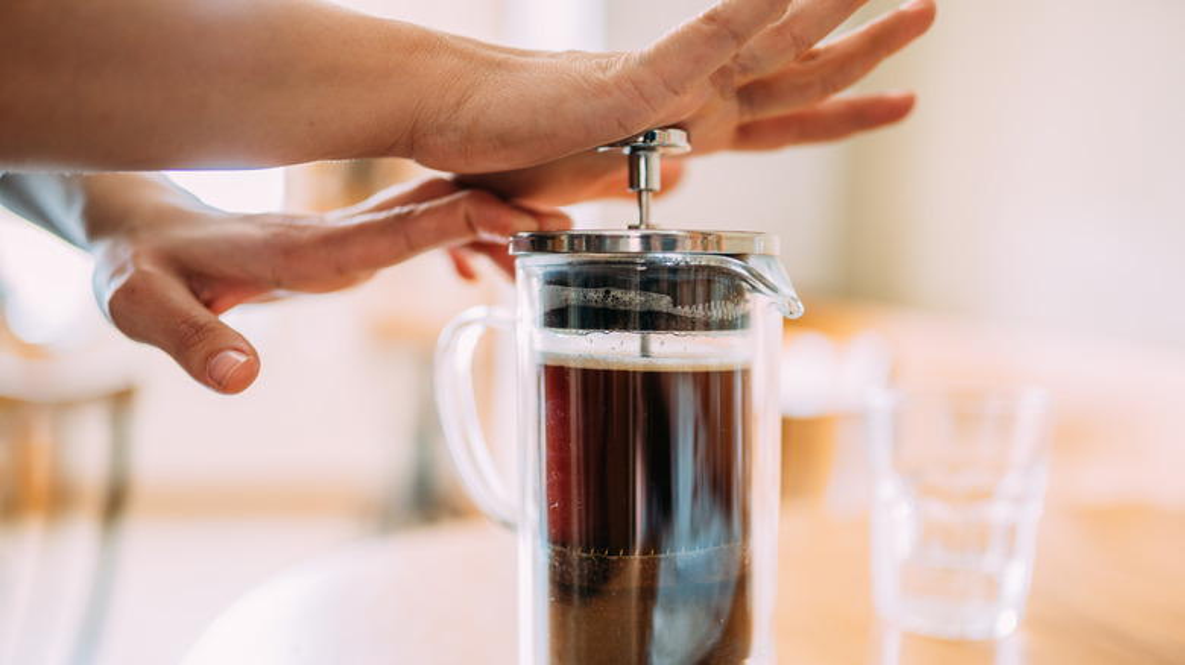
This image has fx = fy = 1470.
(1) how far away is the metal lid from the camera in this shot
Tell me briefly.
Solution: 538mm or so.
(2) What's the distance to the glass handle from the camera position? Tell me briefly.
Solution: Somewhere near 660mm.
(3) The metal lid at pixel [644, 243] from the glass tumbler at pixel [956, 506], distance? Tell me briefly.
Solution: About 265mm.
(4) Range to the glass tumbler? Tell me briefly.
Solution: Somewhere near 716mm.
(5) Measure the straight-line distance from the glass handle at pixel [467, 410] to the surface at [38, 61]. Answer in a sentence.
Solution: It comes to 237mm.
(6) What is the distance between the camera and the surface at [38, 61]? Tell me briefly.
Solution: Around 519mm.
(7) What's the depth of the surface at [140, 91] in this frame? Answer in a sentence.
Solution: The surface at [140, 91] sits about 528mm away.
